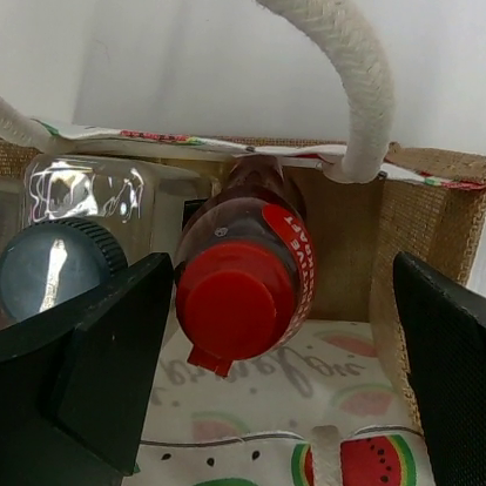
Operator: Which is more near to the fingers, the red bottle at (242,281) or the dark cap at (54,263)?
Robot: red bottle
